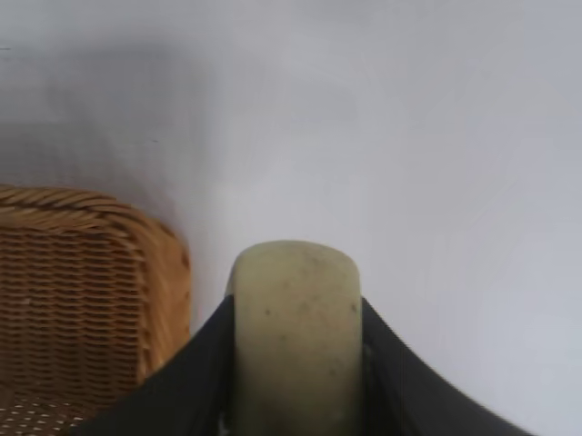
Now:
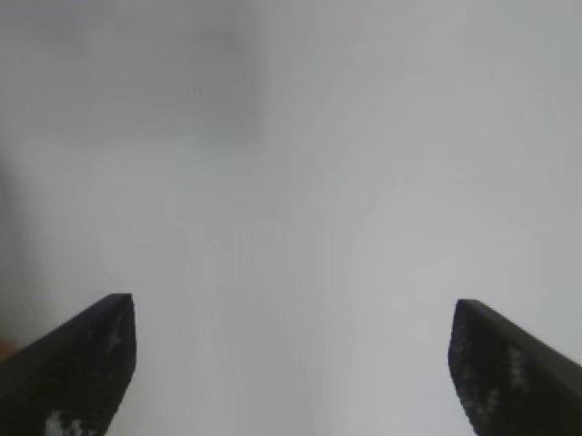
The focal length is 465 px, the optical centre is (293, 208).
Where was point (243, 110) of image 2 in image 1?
[425, 23]
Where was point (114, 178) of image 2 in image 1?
[288, 82]
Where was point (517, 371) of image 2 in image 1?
on the gripper
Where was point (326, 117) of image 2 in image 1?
[514, 36]
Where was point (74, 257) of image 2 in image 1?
[240, 154]
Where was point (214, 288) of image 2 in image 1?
[366, 202]
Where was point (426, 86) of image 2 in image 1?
out of view
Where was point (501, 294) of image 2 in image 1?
out of view
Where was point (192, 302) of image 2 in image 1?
[342, 213]
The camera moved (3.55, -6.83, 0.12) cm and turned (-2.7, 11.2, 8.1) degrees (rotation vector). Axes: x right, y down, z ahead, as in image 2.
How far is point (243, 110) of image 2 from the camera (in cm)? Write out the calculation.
Match in image 1: (425, 23)
Lens distortion: small
Corrected for the turn = (425, 23) rotated by (2.7, -11.2, -8.1) degrees = (304, -7)
Shift in y = -7 − 110 = -117 px
Pixels from centre = -7 − 208 = -215 px
Depth = (focal length × move down − pixels from centre × move ahead) / shift = (465 × (-6.83) − (-215) × 0.12) / (-117) = (-3175.95 − (-25.8)) / (-117) = -3150.15 / (-117) = 26.9 cm
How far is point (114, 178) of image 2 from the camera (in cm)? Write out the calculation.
Match in image 1: (288, 82)
Lens distortion: small
Corrected for the turn = (288, 82) rotated by (2.7, -11.2, -8.1) degrees = (175, 63)
Shift in y = 63 − 178 = -115 px
Pixels from centre = 63 − 208 = -145 px
Depth = (focal length × move down − pixels from centre × move ahead) / shift = (465 × (-6.83) − (-145) × 0.12) / (-115) = (-3175.95 − (-17.4)) / (-115) = -3158.55 / (-115) = 27.5 cm
